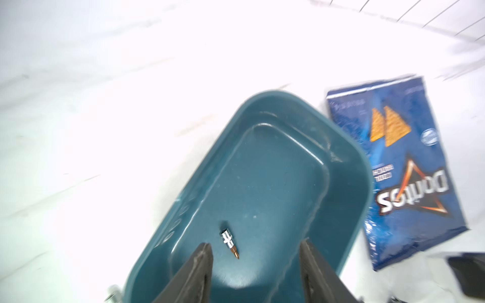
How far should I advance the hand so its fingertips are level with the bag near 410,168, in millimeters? 140 mm
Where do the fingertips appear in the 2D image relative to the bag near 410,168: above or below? below
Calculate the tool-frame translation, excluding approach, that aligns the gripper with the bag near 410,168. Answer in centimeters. 22.8 cm to the right and 4.0 cm down
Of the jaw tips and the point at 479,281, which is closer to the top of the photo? the jaw tips
